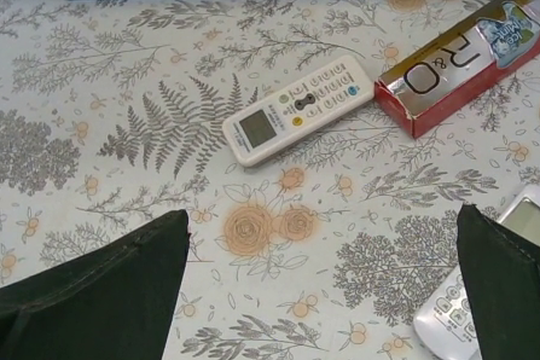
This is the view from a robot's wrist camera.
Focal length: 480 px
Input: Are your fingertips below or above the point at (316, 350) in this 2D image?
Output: above
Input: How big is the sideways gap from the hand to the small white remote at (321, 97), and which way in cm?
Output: 0.4 cm left
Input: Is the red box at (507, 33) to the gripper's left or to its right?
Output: right
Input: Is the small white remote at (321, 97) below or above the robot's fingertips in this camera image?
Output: above
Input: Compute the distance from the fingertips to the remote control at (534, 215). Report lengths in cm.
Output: 25.3 cm
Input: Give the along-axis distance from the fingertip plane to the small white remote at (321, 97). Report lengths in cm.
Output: 21.6 cm
